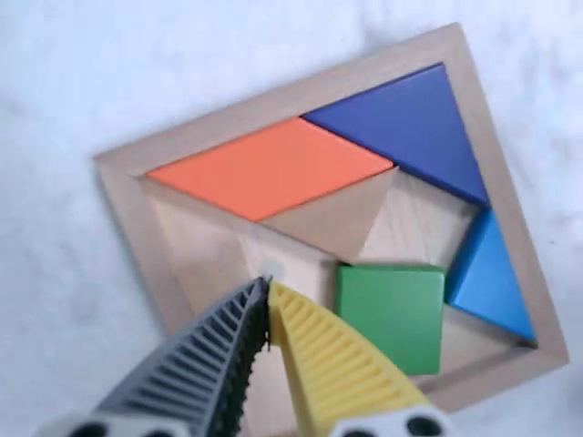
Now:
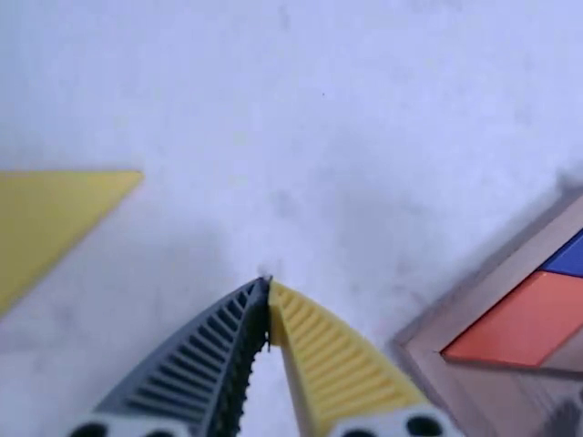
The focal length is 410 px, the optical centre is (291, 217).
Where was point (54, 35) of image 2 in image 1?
out of view
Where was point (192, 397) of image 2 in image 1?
on the gripper
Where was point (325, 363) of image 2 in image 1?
moved
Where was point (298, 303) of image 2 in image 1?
moved
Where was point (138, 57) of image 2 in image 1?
out of view
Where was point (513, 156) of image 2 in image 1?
out of view
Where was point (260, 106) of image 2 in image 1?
out of view
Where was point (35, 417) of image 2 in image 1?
out of view
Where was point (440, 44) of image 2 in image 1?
out of view
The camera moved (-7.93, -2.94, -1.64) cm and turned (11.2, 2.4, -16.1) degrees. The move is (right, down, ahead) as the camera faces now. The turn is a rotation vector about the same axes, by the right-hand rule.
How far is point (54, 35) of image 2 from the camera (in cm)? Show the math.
Match in image 1: out of view, so can't triangulate
Depth by eye ≈ 15.0 cm
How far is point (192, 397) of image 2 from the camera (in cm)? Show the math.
Match in image 1: it moves with the camera, so can't triangulate
Depth by eye ≈ 8.2 cm
